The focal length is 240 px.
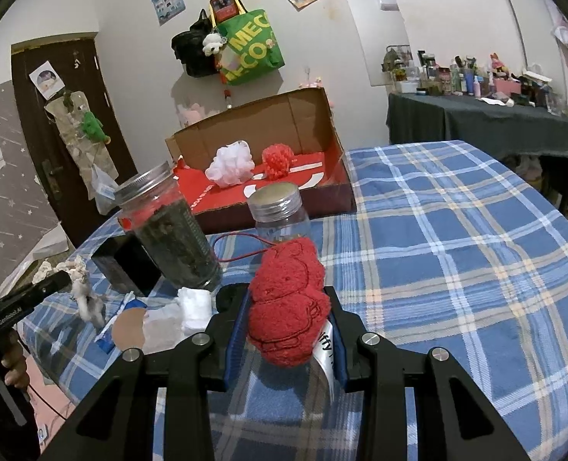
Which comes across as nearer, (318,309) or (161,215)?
(318,309)

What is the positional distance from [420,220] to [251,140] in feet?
1.259

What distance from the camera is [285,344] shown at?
9.1cm

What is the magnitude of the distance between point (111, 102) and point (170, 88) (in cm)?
59.1

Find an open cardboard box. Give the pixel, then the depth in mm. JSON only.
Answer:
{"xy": [304, 125], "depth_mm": 448}

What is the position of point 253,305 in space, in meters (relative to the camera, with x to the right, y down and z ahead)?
(-0.014, 0.035, 0.107)

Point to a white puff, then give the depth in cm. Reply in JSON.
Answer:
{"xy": [230, 167], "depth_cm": 40.4}

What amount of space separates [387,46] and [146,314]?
1497 mm

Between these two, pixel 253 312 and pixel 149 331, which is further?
pixel 149 331

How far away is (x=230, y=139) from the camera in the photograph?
0.485 m

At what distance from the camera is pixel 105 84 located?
1.173 meters

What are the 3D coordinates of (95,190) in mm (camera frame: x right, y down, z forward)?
(-1167, -249, 1113)

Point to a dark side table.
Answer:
(486,122)

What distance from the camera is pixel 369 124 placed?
1.222 metres

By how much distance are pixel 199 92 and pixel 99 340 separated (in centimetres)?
146.6

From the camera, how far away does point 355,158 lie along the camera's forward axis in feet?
1.348

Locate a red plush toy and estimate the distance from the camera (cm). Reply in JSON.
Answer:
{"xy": [288, 299], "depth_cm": 9.8}

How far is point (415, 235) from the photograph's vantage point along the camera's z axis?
0.667ft

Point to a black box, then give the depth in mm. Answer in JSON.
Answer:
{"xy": [126, 265], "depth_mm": 218}

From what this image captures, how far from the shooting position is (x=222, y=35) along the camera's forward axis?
0.861m

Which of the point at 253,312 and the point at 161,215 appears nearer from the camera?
the point at 253,312

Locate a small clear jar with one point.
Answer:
[280,218]

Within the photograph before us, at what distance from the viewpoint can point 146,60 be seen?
108.5 cm
